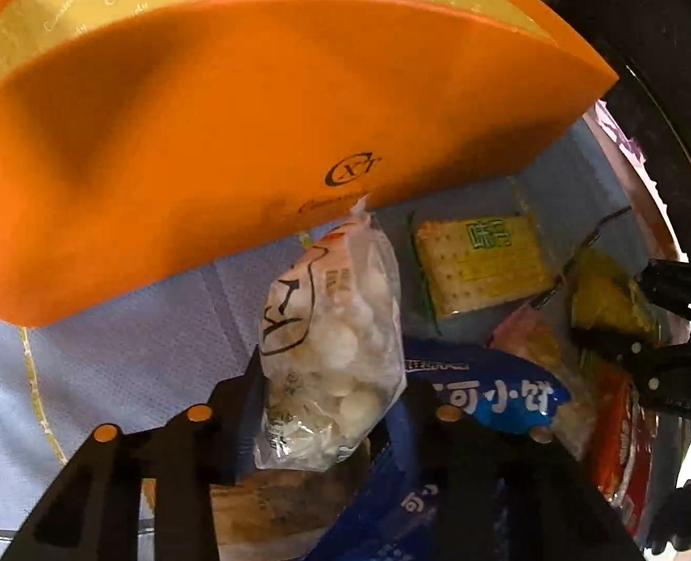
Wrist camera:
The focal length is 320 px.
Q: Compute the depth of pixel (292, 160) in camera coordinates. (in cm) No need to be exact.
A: In this image, the depth of pixel (292, 160) is roughly 9 centimetres.
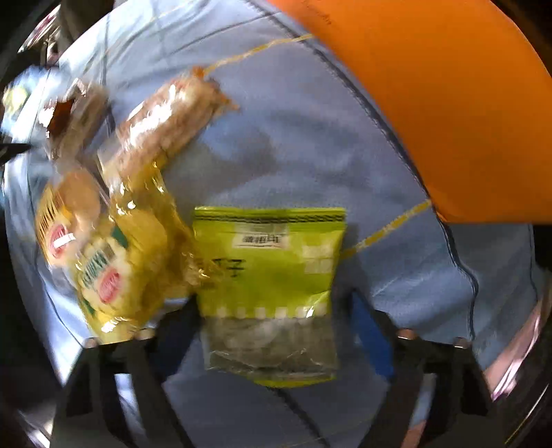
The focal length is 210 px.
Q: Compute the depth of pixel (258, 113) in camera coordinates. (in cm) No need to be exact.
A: In this image, the depth of pixel (258, 113) is roughly 11 centimetres.
